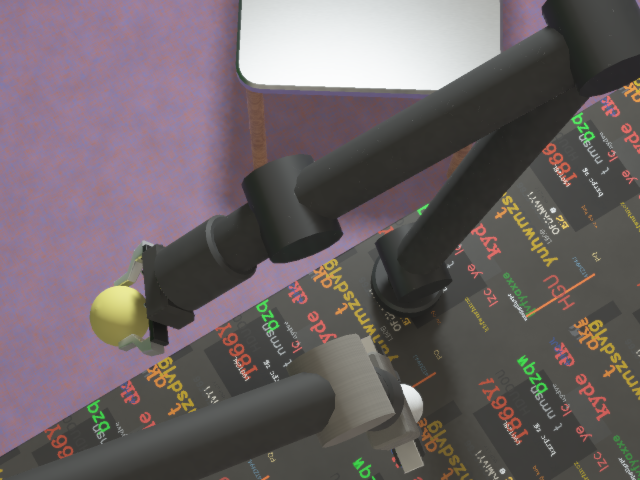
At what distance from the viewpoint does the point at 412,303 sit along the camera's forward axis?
1516mm

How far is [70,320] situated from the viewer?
248.1 centimetres

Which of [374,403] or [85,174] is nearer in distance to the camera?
[374,403]

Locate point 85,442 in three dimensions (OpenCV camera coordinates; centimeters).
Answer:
(-26.9, 23.3, 150.0)

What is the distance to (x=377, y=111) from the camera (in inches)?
102.74

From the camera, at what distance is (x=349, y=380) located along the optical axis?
2.940 feet

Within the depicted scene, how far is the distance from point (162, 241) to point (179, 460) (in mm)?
1721

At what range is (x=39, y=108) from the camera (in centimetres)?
259.9

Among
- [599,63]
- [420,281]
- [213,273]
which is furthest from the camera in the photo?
[420,281]

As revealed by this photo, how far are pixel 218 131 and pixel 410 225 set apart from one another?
1203mm

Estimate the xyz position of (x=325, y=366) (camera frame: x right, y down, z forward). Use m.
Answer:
(0.004, 0.087, 0.899)

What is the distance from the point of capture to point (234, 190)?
2559 mm

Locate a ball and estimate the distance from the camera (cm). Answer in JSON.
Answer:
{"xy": [118, 314], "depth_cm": 119.5}

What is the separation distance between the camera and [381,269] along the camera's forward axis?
152.7 cm

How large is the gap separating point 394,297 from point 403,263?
9.9cm

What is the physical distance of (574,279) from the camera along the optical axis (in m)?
1.564

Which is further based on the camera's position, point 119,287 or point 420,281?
point 420,281

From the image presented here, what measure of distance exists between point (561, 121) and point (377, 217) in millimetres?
1485
